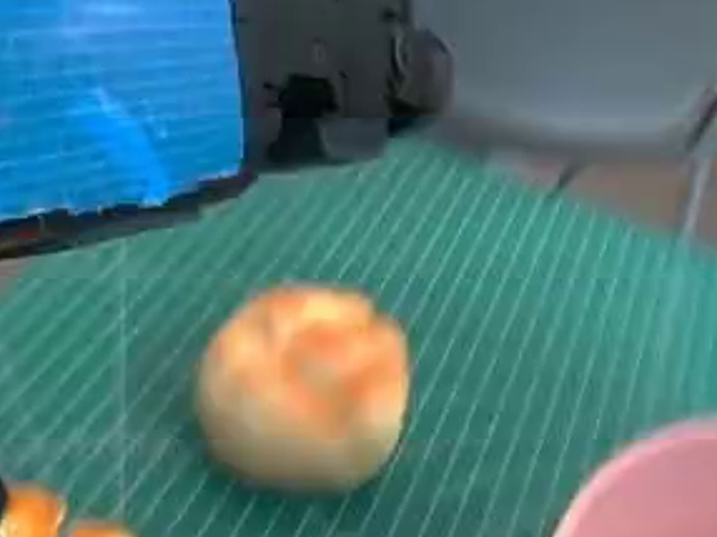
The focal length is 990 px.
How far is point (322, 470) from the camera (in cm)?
33.7
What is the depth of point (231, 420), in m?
0.331
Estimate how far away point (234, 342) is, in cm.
33.9
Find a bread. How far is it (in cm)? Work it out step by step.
Position in the image: (304, 372)
Endpoints: (196, 388), (407, 388)
Apparent size = 407 - 196 = 211 px
Real size: about 7.3 cm
Depth = focal length * real size / apparent size = 990 * 7.3 / 211 = 34.3 cm
